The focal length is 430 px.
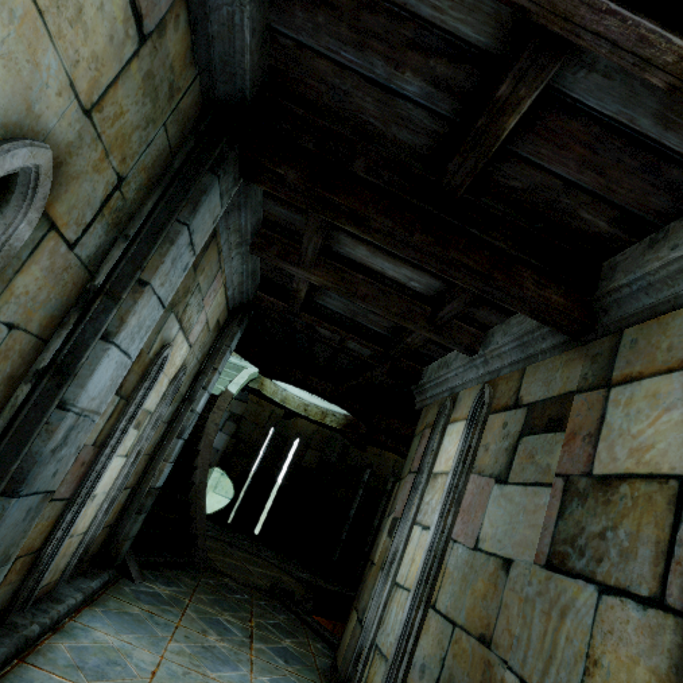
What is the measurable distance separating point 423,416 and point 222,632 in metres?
3.93

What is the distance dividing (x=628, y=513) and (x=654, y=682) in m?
0.78

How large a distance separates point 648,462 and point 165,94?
3.30 meters

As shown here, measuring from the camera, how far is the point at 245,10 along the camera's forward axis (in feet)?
7.90

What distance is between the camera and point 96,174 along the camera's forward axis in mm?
2047

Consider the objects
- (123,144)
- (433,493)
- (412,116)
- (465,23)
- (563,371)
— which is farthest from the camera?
(433,493)

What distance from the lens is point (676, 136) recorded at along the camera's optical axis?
7.99 ft

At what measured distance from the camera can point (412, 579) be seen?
14.2ft

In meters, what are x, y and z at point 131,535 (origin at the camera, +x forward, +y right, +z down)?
(5.49, -2.77, 2.56)

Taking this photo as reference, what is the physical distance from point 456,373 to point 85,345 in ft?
14.2

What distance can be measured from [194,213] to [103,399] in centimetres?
135

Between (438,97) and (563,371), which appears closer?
(438,97)

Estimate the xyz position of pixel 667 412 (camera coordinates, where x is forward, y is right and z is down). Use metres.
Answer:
(2.46, 1.82, 0.41)

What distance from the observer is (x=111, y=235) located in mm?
2389

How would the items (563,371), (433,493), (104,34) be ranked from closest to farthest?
(104,34) → (563,371) → (433,493)

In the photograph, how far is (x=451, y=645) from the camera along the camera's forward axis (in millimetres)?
3258

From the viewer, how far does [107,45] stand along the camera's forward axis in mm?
1772

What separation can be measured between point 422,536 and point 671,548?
9.37 feet

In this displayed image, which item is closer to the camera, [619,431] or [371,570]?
[619,431]

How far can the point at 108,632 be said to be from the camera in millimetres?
4006

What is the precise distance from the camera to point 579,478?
112 inches

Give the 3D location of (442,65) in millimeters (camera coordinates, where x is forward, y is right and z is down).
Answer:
(2584, 579, -1592)

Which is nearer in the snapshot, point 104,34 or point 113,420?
point 104,34
